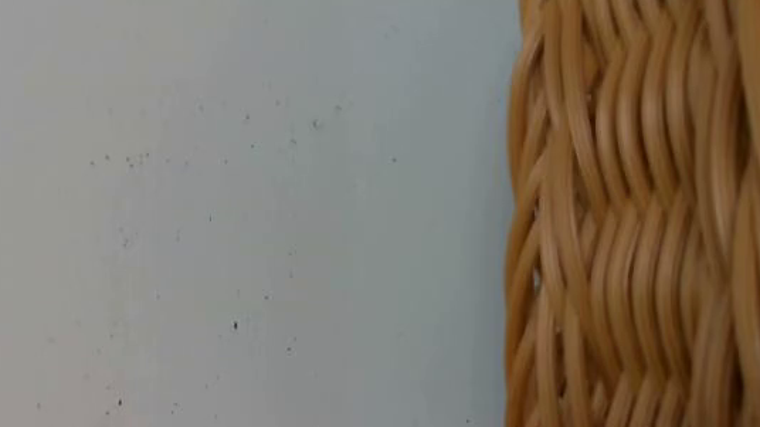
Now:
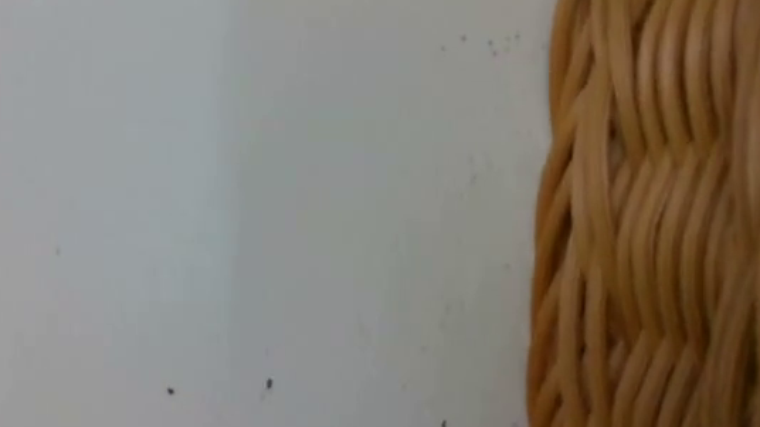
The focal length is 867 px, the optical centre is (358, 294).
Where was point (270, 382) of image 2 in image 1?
out of view
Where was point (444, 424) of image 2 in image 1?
[117, 403]
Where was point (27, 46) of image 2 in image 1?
out of view
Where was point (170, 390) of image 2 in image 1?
out of view
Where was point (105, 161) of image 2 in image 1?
out of view
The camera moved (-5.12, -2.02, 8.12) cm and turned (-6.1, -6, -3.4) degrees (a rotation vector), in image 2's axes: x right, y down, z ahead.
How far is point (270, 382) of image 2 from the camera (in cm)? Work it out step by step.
Match in image 1: out of view, so can't triangulate
Depth by eye: about 12.6 cm
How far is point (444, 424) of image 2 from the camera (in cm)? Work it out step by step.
Match in image 1: (117, 403)
Lens distortion: small
Without the rotation = (117, 403) rotated by (6.1, 6, 3.4) degrees = (211, 297)
Shift in x = 211 - 444 = -233 px
Pixels from centre = 211 - 358 = -147 px
Depth = (focal length * move right - pixels from centre * move ahead) / shift = (867 * (-5.12) - (-147) * 8.12) / (-233) = (-4439.04 - (-1193.64)) / (-233) = -3245.4 / (-233) = 13.9 cm
